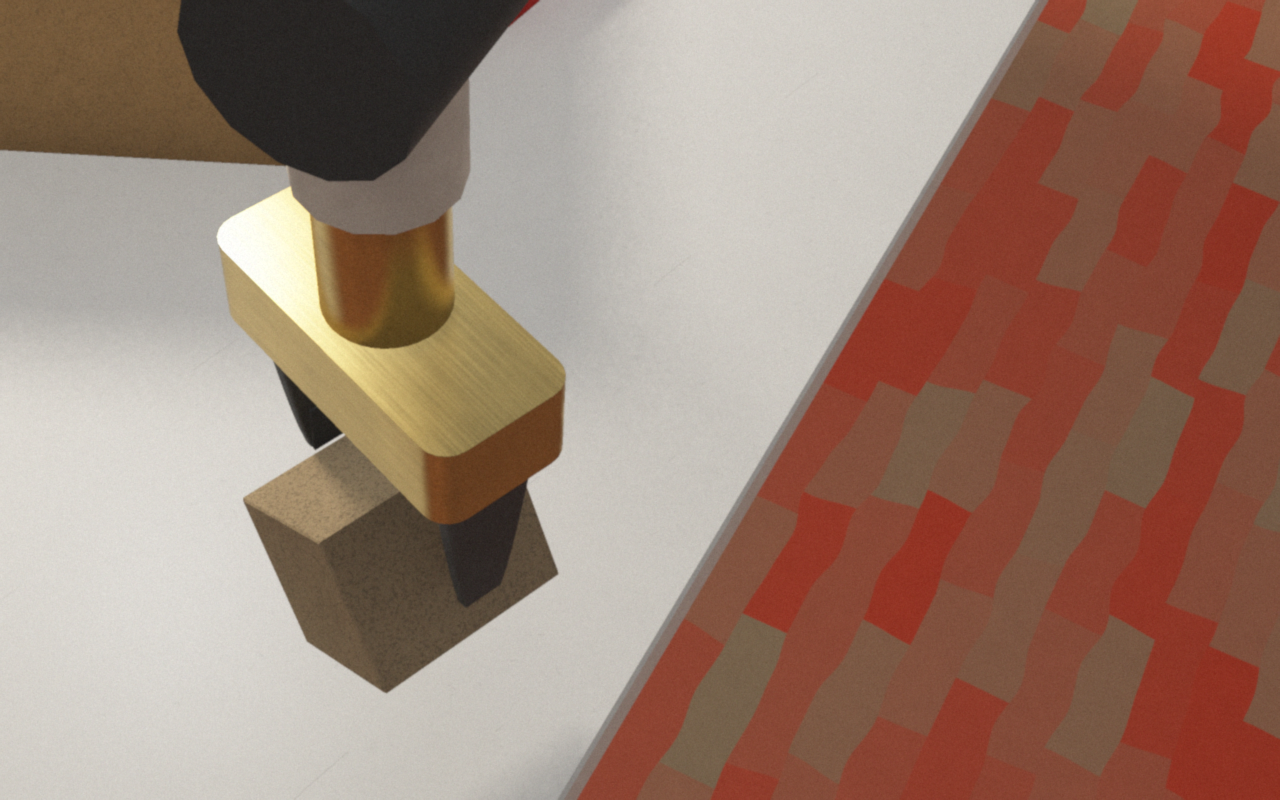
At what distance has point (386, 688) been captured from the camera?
0.729 meters

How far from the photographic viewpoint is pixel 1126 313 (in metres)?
2.222

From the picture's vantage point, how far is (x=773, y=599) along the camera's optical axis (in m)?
1.929

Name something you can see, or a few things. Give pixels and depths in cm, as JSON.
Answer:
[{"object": "box", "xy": [377, 566], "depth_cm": 71.5}]

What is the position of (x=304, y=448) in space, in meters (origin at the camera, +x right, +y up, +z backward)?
(-0.161, -0.023, -0.915)

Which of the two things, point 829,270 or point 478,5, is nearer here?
point 478,5

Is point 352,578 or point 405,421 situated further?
point 352,578

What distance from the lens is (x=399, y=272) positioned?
0.606 meters

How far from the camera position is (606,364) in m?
0.964

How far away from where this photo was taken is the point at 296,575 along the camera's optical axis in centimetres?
74.0

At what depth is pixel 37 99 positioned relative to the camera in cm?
99.4

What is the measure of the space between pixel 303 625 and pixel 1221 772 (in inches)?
51.68

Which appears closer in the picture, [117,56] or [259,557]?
[259,557]

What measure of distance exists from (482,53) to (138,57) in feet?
1.564

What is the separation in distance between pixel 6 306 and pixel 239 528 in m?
0.183

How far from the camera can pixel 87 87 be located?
988mm

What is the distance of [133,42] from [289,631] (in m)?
0.322

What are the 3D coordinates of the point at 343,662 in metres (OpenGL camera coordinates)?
(-0.116, -0.103, -0.751)
